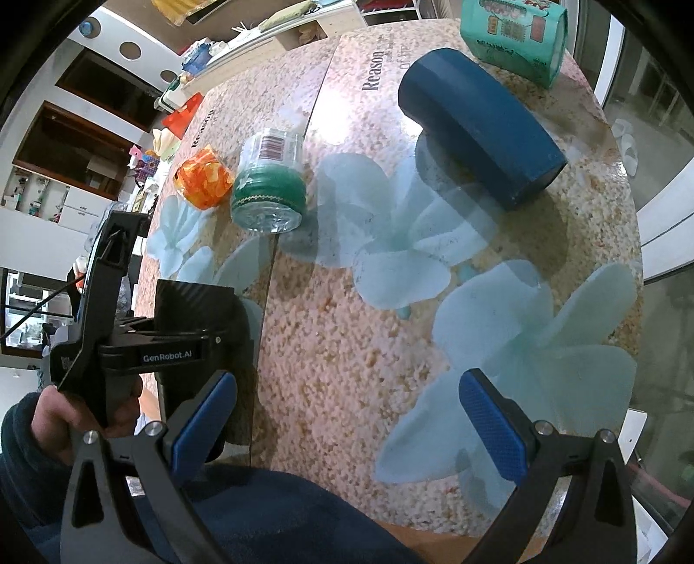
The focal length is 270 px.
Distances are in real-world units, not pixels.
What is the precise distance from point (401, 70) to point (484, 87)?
15.3 centimetres

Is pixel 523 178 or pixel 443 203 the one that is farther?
pixel 443 203

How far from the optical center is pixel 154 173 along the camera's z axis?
1042 millimetres

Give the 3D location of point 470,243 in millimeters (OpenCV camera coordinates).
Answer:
(86, -36, 169)

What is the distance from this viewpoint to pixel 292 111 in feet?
0.850

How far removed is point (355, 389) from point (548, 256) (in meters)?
0.172

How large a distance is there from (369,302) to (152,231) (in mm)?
406

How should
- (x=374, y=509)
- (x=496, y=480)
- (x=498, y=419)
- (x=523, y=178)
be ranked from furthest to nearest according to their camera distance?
(x=374, y=509) → (x=496, y=480) → (x=523, y=178) → (x=498, y=419)

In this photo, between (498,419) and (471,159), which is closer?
(498,419)

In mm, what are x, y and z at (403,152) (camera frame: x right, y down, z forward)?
(48, -119, 197)

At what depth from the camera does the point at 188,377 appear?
18.5 cm

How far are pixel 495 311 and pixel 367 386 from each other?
105 mm

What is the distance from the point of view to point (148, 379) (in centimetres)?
31.8

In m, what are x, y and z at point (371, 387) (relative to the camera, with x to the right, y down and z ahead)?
(0.018, 0.067, 0.184)

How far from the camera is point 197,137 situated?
1.153 ft

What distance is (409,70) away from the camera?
12.8 cm

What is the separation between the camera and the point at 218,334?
190 millimetres

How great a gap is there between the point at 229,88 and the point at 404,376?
53.8 cm

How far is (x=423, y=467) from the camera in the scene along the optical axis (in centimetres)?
16.0

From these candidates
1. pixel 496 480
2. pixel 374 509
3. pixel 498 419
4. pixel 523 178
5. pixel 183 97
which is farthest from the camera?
pixel 183 97

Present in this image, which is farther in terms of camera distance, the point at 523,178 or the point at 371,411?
the point at 371,411

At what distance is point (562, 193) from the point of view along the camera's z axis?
14.1 cm

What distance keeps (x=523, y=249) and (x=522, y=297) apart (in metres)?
0.034
